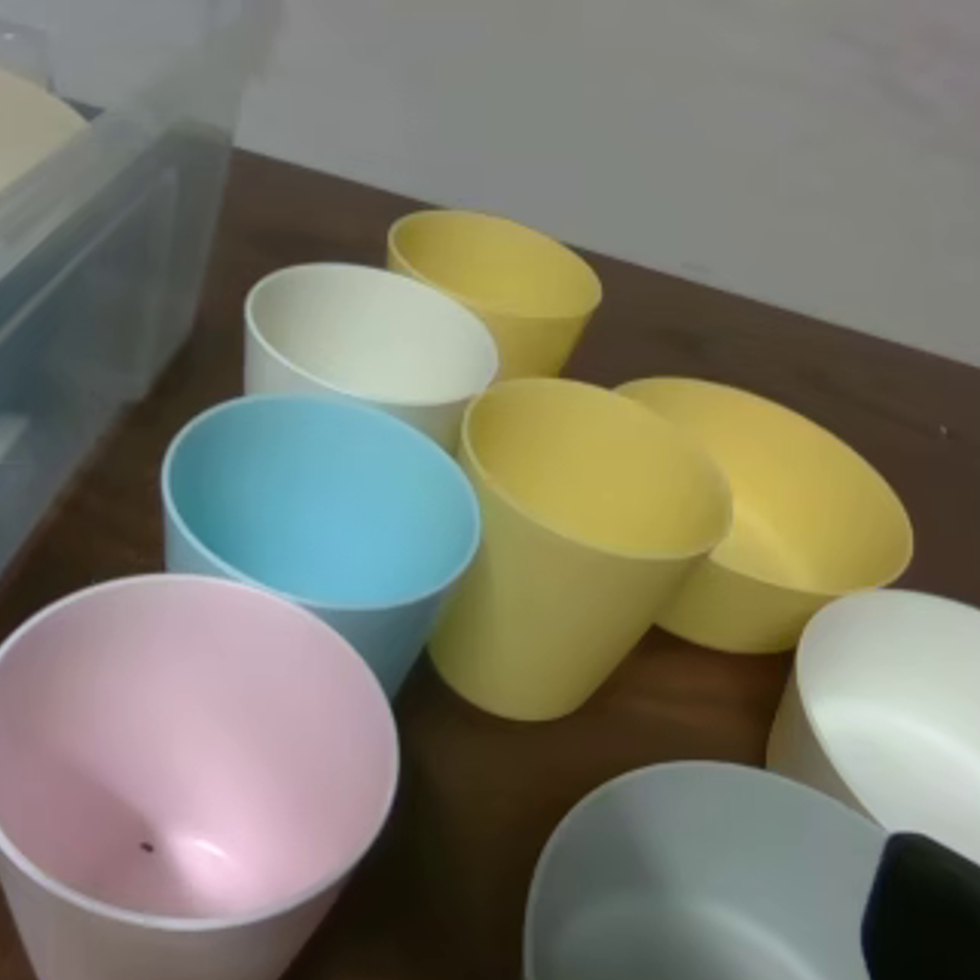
If the pink cup at (184,801) were knocked directly away from the white cup at (364,346), would it slide toward the left or right edge of the picture?
Answer:
left
To start with the rightmost of the two items in the image, which should the arm pick up, the pink cup at (184,801) or the white cup at (364,346)?
Answer:
the white cup
